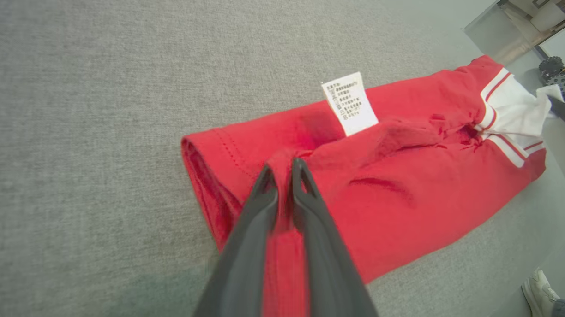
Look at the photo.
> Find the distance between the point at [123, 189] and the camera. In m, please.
0.106 m.
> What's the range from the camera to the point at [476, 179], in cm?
22.1 cm.
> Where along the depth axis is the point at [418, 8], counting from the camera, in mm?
374 mm.
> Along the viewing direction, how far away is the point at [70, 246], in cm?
9.2 cm.
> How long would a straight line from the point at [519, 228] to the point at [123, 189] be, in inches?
15.1 in.
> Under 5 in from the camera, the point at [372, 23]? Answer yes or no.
No.
